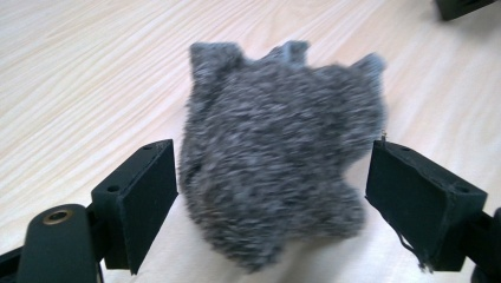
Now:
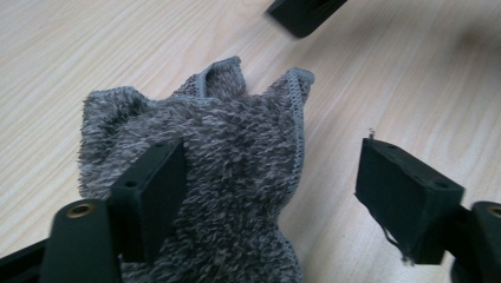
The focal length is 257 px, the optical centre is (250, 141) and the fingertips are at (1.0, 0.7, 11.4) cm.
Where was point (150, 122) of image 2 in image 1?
[257, 73]
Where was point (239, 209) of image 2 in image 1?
[321, 157]
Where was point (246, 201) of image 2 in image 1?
[329, 150]
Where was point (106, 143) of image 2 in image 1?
[215, 87]
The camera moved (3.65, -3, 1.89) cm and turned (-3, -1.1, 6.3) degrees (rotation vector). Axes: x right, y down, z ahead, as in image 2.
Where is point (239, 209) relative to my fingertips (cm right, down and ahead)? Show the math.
Same point in image 1: (321, 157)
Lens distortion: small
Corrected for the turn = (321, 157) rotated by (3, 1.1, -6.3) degrees = (327, 135)
Disparity in x = 327 - 239 = 88 px
Pixels from centre = 327 - 250 = 77 px
Depth = (focal length * move right - pixels from centre * move ahead) / disparity = (257 * 3.65 - 77 * 1.89) / 88 = (938.05 - 145.53) / 88 = 792.52 / 88 = 9.0 cm
Right of the camera = (x - centre x) * depth / focal length = (239 - 250) * 9.0 / 257 = -0.4 cm
Down from the camera = (y - centre y) * depth / focal length = (209 - 141) * 9.0 / 257 = 2.4 cm
From the fingertips = (right, down, depth) - fingertips = (-0.4, 2.4, 9.0) - (1.0, 0.7, 11.4) = (-1.4, 1.7, -2.4) cm
Between the fingers? maybe
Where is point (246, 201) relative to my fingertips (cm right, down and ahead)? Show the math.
Same point in image 1: (329, 150)
Lens distortion: small
Corrected for the turn = (329, 150) rotated by (3, 1.1, -6.3) degrees = (334, 128)
Disparity in x = 334 - 246 = 88 px
Pixels from centre = 334 - 250 = 84 px
Depth = (focal length * move right - pixels from centre * move ahead) / disparity = (257 * 3.65 - 84 * 1.89) / 88 = (938.05 - 158.76) / 88 = 779.29 / 88 = 8.9 cm
Right of the camera = (x - centre x) * depth / focal length = (246 - 250) * 8.9 / 257 = -0.1 cm
Down from the camera = (y - centre y) * depth / focal length = (201 - 141) * 8.9 / 257 = 2.1 cm
From the fingertips = (right, down, depth) - fingertips = (-0.1, 2.1, 8.9) - (1.0, 0.7, 11.4) = (-1.1, 1.4, -2.5) cm
Between the fingers? maybe
